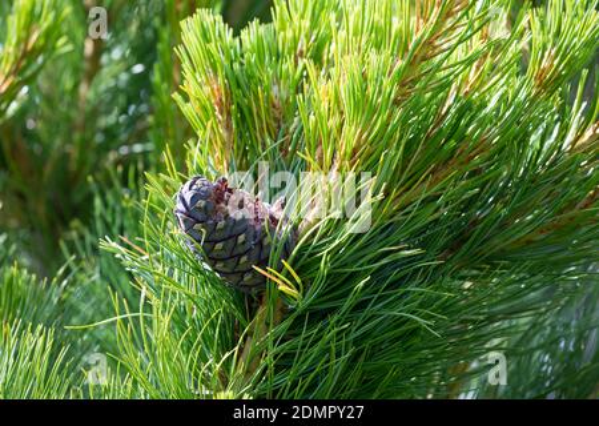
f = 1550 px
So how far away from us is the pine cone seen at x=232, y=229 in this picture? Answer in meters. 0.836 m
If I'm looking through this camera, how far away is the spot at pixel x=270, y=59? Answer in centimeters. 91.4 cm
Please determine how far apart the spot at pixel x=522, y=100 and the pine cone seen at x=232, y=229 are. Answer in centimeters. 18.8 cm
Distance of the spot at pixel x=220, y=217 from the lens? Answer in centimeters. 82.9 cm
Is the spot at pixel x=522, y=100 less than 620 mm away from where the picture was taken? Nope
